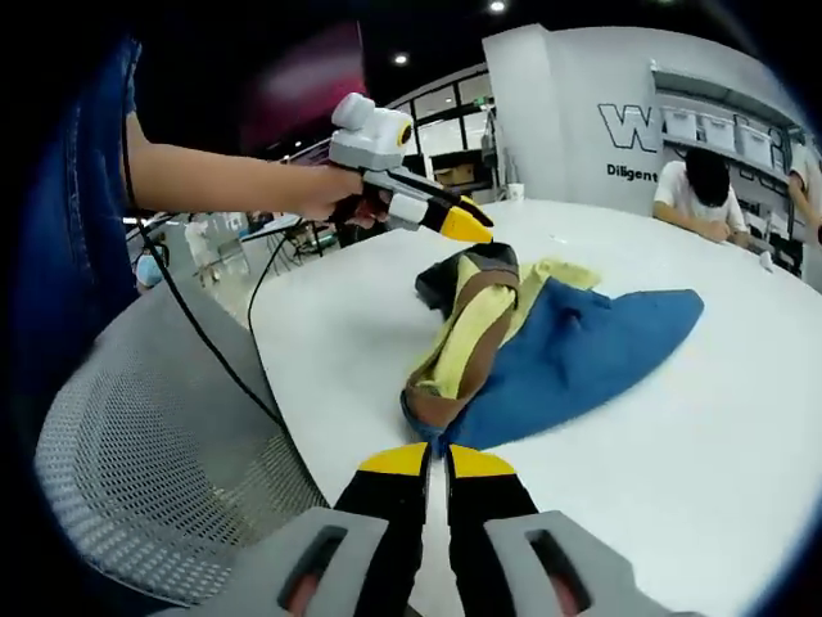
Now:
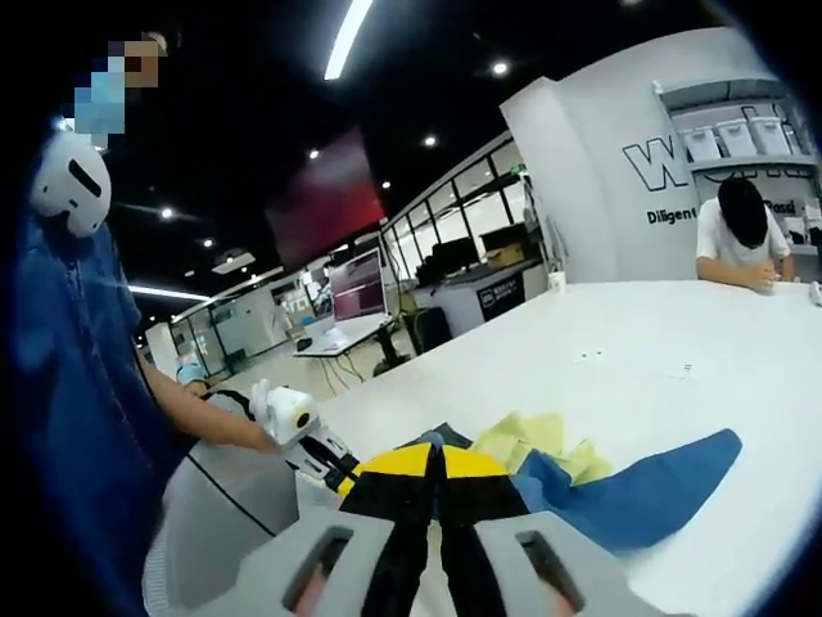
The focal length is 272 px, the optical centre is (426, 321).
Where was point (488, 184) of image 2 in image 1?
[447, 111]
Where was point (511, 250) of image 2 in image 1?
[463, 170]
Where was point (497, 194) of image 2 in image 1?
[455, 121]
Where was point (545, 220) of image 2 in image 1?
[502, 150]
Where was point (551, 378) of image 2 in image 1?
[523, 247]
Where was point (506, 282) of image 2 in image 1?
hidden
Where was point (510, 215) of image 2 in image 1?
[465, 141]
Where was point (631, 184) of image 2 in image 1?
[597, 136]
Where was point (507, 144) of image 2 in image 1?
[479, 75]
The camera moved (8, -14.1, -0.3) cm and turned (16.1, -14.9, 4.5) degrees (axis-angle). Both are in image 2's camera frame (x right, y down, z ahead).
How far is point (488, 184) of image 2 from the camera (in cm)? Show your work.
Match in image 1: (447, 111)
Lens distortion: too large to triangulate
Depth by eye: about 407.4 cm
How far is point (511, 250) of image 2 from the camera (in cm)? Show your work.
Match in image 1: (463, 170)
Lens distortion: too large to triangulate
Depth by eye: about 264.7 cm
